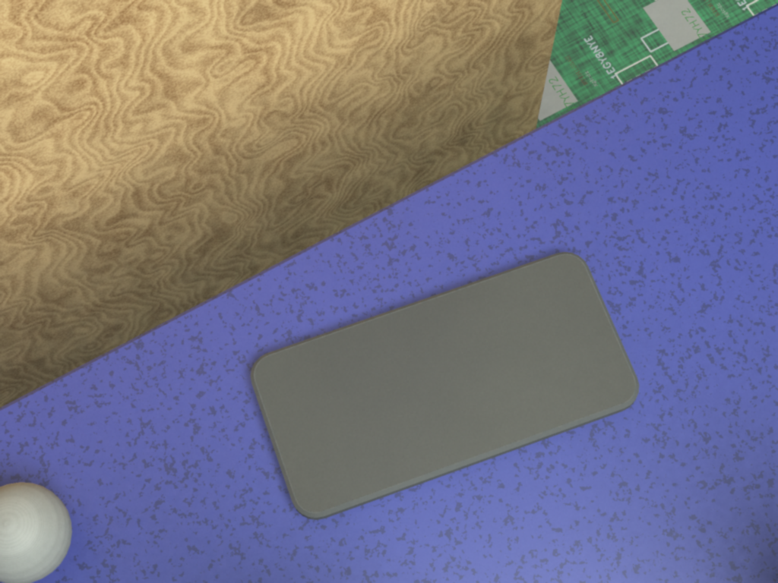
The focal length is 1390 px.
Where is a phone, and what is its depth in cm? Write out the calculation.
Location: (442, 384)
Edge pixels: (272, 443), (613, 324)
Apparent size = √((613 - 272)² + (443 - 324)²) = 361 px
True size ≈ 15.2 cm
Distance from the camera = focal length · true size / apparent size = 1390 · 15.2 / 361 = 58.5 cm
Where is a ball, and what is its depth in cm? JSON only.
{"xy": [31, 532], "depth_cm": 53.2}
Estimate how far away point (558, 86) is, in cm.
158.5
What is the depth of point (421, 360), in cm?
58.4
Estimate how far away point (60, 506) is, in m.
0.55
